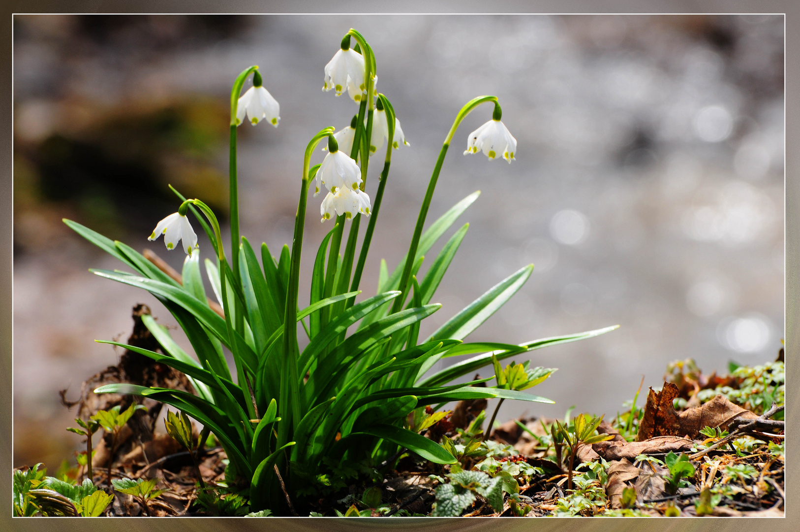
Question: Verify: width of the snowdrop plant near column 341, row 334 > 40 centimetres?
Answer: No.

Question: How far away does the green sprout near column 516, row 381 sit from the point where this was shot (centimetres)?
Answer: 28.5

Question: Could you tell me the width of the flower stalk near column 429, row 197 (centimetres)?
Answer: 0.3

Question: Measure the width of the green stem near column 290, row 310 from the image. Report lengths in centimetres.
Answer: 0.4

